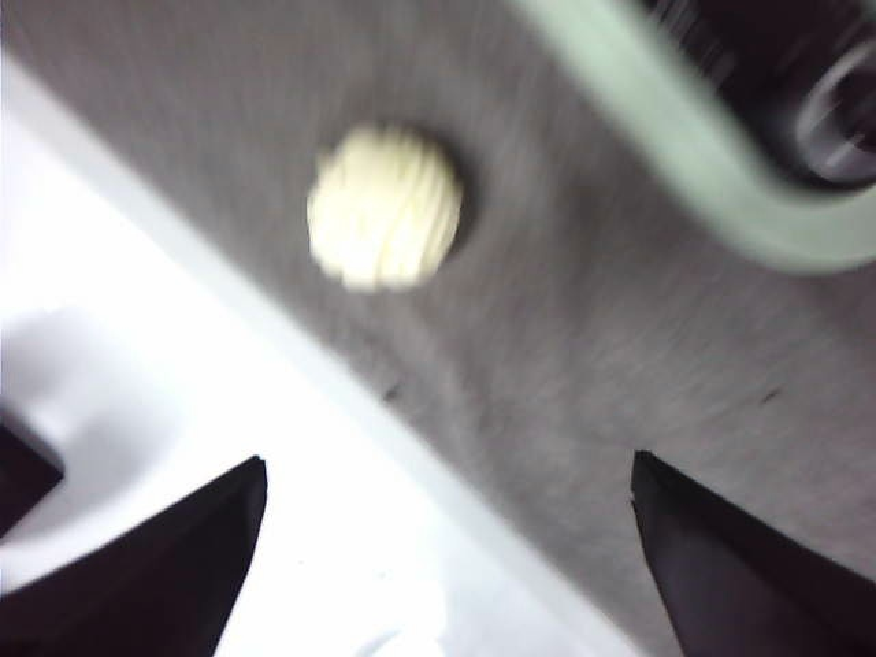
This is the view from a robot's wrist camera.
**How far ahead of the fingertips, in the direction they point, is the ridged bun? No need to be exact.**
About 11 cm.

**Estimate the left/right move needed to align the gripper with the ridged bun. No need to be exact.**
Left by 2 cm.

